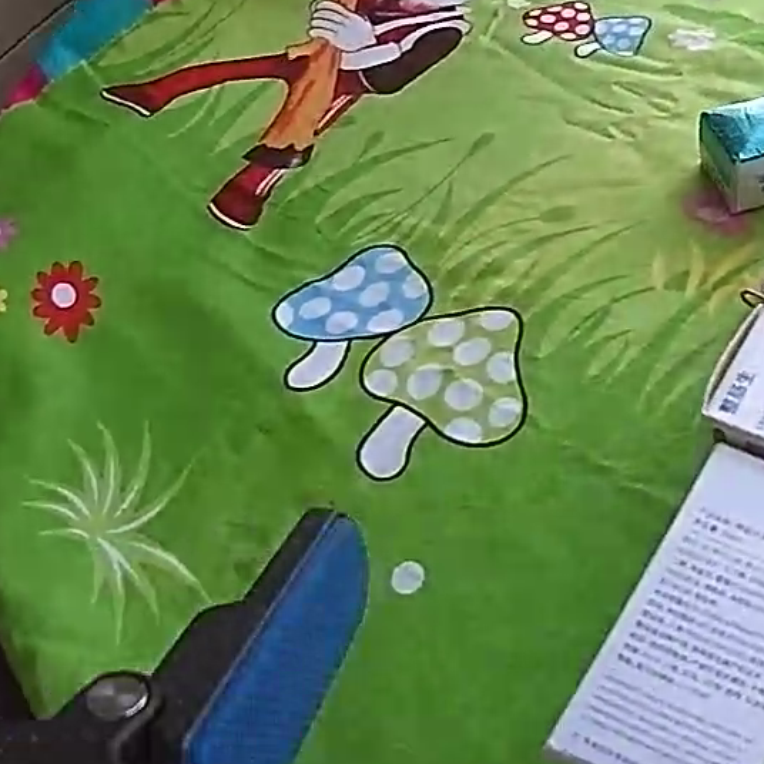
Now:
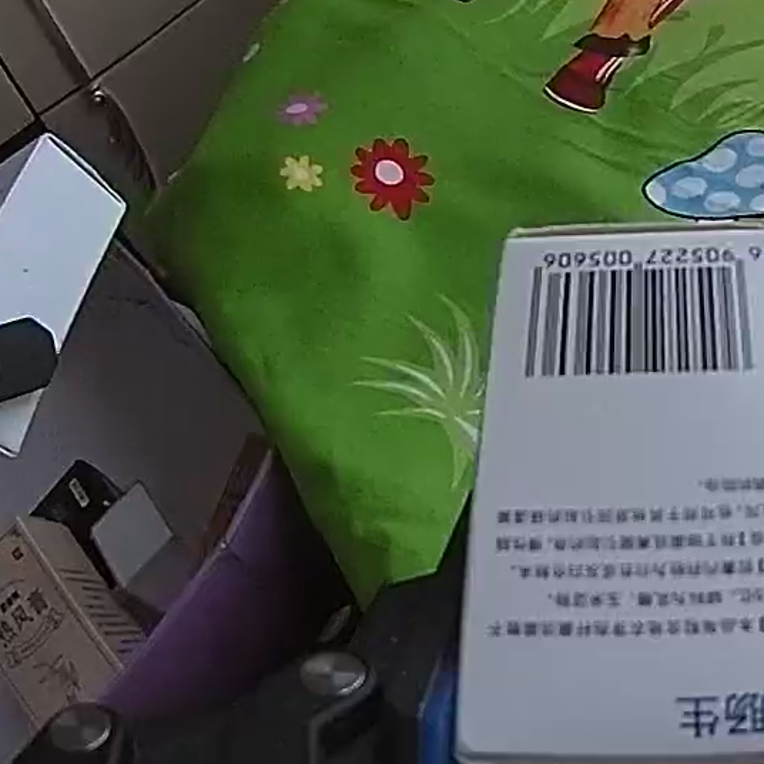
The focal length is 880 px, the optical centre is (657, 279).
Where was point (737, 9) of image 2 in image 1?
[400, 112]
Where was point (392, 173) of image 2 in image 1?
[65, 296]
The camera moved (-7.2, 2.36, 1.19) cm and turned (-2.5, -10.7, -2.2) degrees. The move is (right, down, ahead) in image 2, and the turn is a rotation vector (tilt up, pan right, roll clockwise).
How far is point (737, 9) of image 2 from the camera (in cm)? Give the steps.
Match in image 1: (400, 112)
Lens distortion: too large to triangulate
Estimated depth ≈ 35.5 cm
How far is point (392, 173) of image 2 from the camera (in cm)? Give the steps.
Match in image 1: (65, 296)
Lens distortion: too large to triangulate
Estimated depth ≈ 29.7 cm
